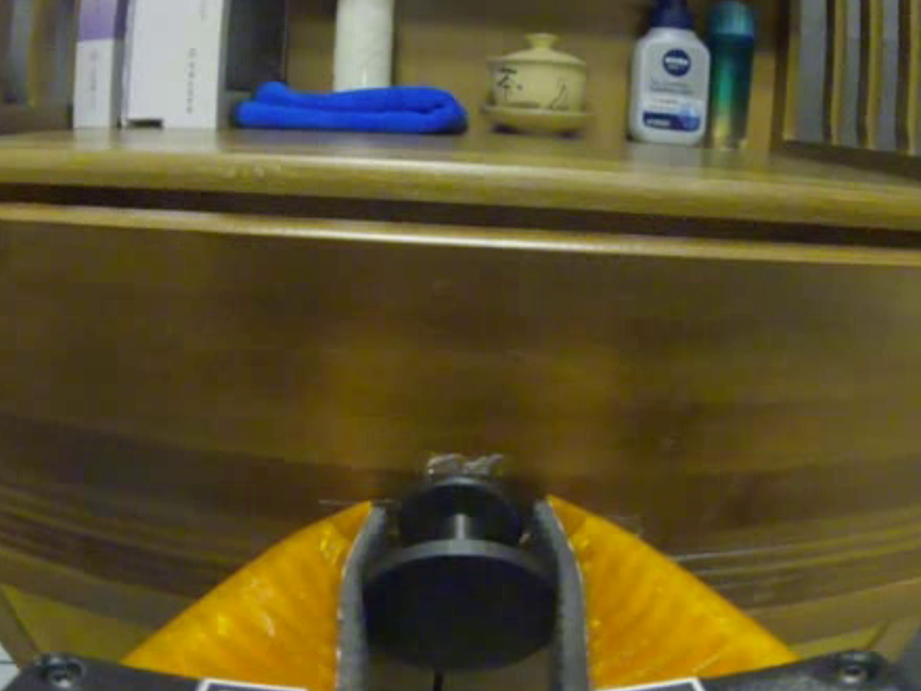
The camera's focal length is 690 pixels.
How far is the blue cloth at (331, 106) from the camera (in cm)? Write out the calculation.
Real span ≈ 14.3 cm
Opposite edges: (237, 104), (463, 111)
Span in the image = √((463 − 237)² + (111 − 104)²) = 226 px
Distance = focal length × real span ÷ span in the image = 690 × 14.3 ÷ 226 = 43.7 cm
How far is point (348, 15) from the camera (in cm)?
49.0
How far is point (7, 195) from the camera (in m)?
0.216
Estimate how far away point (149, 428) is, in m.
0.143
